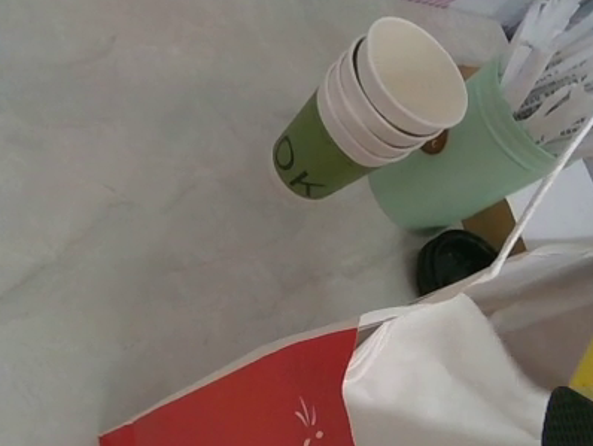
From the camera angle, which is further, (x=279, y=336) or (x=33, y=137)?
(x=279, y=336)

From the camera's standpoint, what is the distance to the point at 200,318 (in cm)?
41.7

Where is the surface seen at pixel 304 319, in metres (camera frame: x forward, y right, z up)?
(0.465, 0.006, -0.076)

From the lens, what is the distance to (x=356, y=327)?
6.25 inches

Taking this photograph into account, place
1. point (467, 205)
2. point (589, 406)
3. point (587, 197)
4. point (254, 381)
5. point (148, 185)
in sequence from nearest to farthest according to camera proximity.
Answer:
point (589, 406)
point (254, 381)
point (148, 185)
point (467, 205)
point (587, 197)

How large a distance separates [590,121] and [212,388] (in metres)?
0.368

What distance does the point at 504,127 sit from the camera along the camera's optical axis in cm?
44.9

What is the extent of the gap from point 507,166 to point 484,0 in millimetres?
406

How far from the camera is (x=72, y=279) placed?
0.377 m

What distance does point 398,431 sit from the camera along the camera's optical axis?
6.01 inches

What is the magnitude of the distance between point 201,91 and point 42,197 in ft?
0.566

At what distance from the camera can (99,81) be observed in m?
0.445

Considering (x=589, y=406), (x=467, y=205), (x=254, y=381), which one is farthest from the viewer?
(x=467, y=205)

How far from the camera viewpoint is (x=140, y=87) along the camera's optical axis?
0.463 metres

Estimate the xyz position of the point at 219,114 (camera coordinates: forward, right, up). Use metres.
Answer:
(0.497, -0.066, 0.094)

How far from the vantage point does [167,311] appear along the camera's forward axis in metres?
0.406

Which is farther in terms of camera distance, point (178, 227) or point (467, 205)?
point (467, 205)

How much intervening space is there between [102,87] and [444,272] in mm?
338

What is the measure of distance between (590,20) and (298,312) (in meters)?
0.329

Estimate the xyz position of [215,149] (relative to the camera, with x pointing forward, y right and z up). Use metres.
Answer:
(0.479, -0.068, 0.060)

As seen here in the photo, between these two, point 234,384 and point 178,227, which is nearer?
point 234,384

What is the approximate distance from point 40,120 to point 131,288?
13.9 cm

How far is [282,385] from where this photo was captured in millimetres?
188
